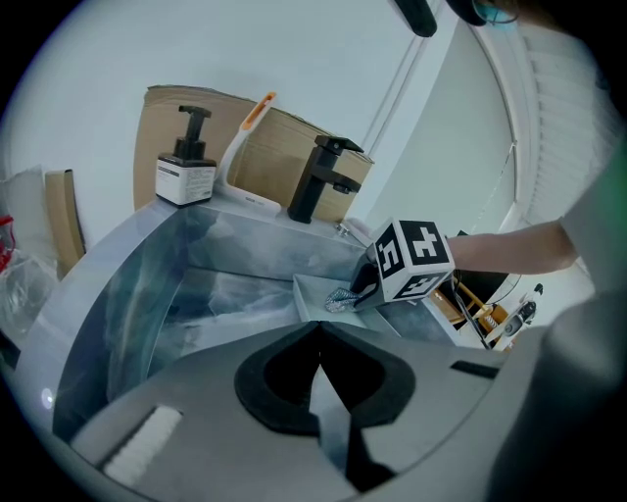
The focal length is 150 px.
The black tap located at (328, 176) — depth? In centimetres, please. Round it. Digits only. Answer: 19
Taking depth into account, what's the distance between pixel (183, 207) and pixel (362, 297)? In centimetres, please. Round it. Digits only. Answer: 32
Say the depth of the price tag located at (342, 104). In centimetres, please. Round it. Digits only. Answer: price tag not found
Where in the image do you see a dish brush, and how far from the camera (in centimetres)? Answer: (244, 133), 22 cm
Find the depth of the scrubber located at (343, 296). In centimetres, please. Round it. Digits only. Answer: 28
